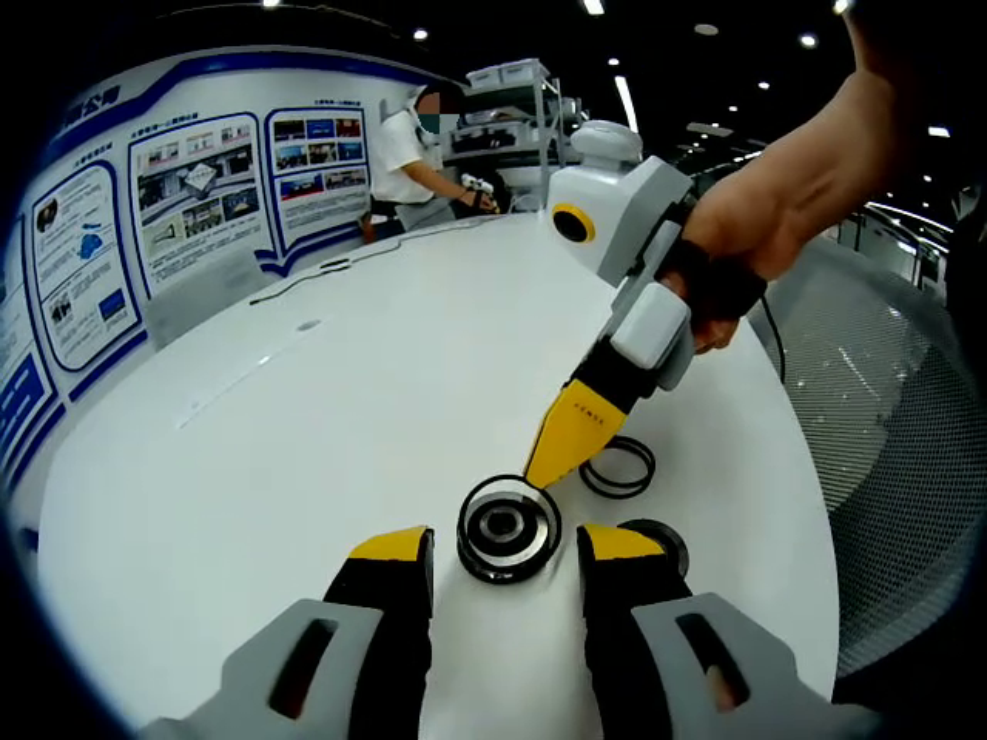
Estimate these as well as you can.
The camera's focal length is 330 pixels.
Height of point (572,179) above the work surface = 6.0 in
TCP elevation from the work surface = 1.4 in
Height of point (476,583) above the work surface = 0.0 in
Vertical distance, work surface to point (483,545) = 0.8 in
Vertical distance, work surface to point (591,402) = 2.7 in
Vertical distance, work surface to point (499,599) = 0.0 in
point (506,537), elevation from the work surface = 0.8 in
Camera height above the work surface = 5.9 in
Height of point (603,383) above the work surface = 2.9 in
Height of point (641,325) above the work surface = 3.8 in
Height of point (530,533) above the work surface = 0.7 in
